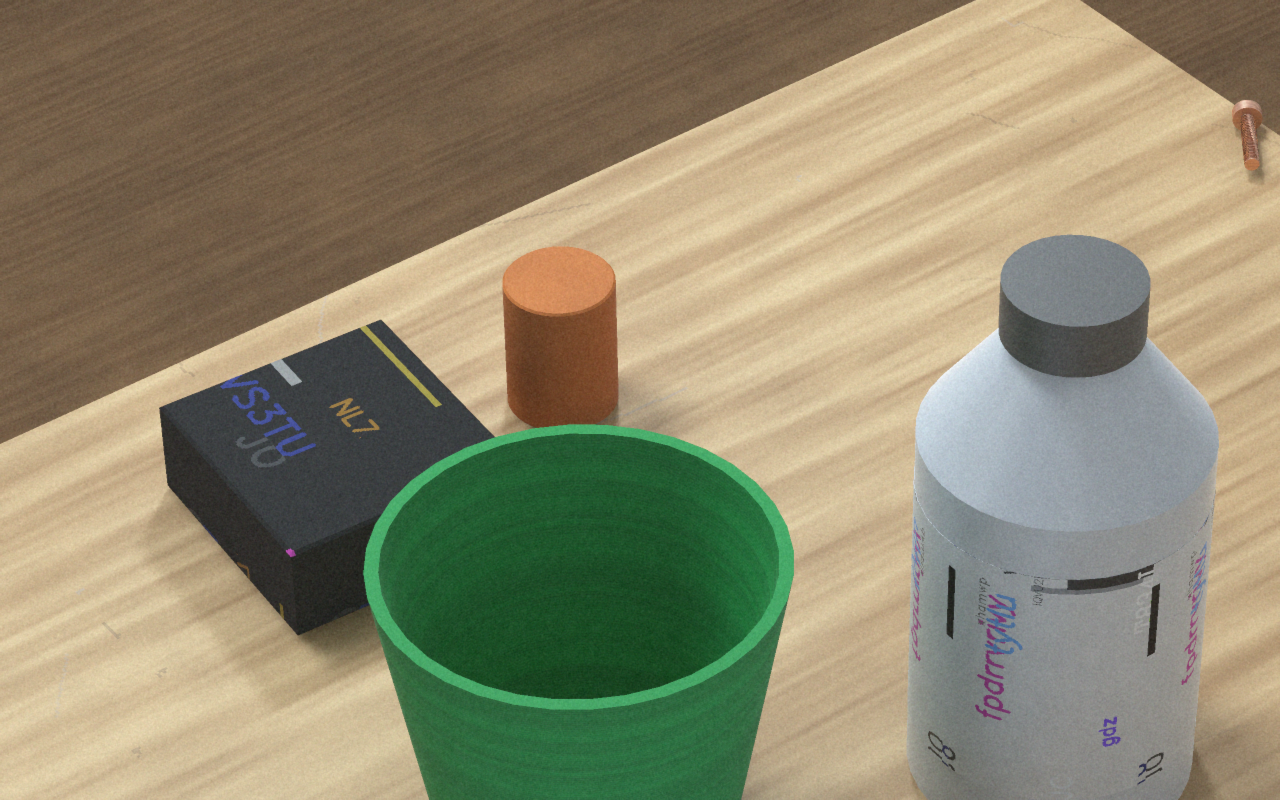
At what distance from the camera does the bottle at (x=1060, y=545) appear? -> 91.2 cm.
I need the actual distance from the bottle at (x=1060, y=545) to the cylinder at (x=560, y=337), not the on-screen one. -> 18.4 cm.
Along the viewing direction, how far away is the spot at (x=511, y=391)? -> 107.9 cm.
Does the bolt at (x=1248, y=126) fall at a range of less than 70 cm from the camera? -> No.
